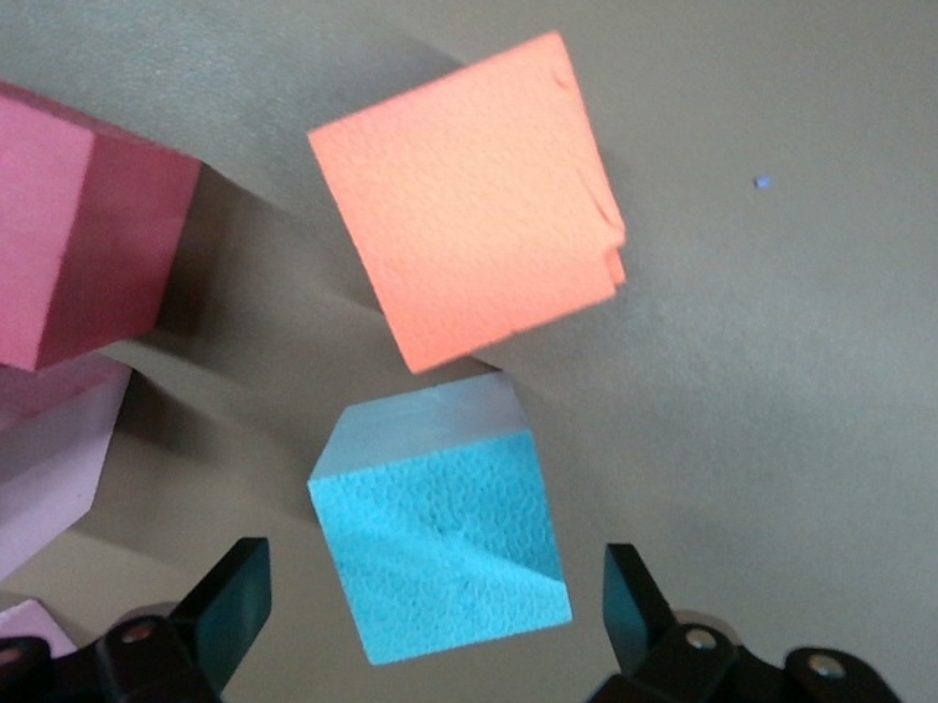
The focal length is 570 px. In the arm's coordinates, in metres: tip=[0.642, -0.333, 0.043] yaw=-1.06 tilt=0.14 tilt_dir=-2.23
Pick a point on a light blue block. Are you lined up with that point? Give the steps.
Light blue block: at (441, 535)
Spot straight below the gripper: (437, 572)
Gap right in the picture ~ 0.002 m
Gap up in the picture ~ 0.020 m
Picture right, in the arm's axes = (cos(yaw), sin(yaw)) = (cos(-1.06), sin(-1.06)) = (0.489, -0.872)
Picture up, in the arm's axes = (-sin(yaw), cos(yaw)) = (0.872, 0.489)
Move = gap right * picture right + gap up * picture up = 0.002 * (0.489, -0.872) + 0.020 * (0.872, 0.489) = (0.018, 0.008) m
Goal = tip + move = (0.642, -0.333) + (0.018, 0.008) = (0.660, -0.325) m
Distance to move = sqrt(0.018**2 + 0.008**2) = 0.01970 m
Lined up (within 0.02 m)? 0.01970 < 0.02, so yes
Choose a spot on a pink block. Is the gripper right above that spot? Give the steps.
Pink block: at (43, 454)
Spot straight below the gripper: (437, 572)
Gap right in the picture ~ -0.111 m
Gap up in the picture ~ 0.037 m
Picture right, in the arm's axes = (cos(yaw), sin(yaw)) = (cos(-1.06), sin(-1.06)) = (0.489, -0.872)
Picture up, in the arm's axes = (-sin(yaw), cos(yaw)) = (0.872, 0.489)
Move = gap right * picture right + gap up * picture up = -0.111 * (0.489, -0.872) + 0.037 * (0.872, 0.489) = (-0.022, 0.115) m
Goal = tip + move = (0.642, -0.333) + (-0.022, 0.115) = (0.620, -0.218) m
Distance to move = sqrt((-0.022)**2 + 0.115**2) = 0.117 m
Lined up (within 0.02 m)? 0.117 >= 0.02, so no
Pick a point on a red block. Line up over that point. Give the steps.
Red block: at (74, 233)
Spot straight below the gripper: (437, 572)
Gap right in the picture ~ -0.080 m
Gap up in the picture ~ 0.098 m
Picture right, in the arm's axes = (cos(yaw), sin(yaw)) = (cos(-1.06), sin(-1.06)) = (0.489, -0.872)
Picture up, in the arm's axes = (-sin(yaw), cos(yaw)) = (0.872, 0.489)
Move = gap right * picture right + gap up * picture up = -0.080 * (0.489, -0.872) + 0.098 * (0.872, 0.489) = (0.046, 0.118) m
Goal = tip + move = (0.642, -0.333) + (0.046, 0.118) = (0.688, -0.215) m
Distance to move = sqrt(0.046**2 + 0.118**2) = 0.127 m
Lined up before the move (within 0.02 m)? 0.127 >= 0.02, so no
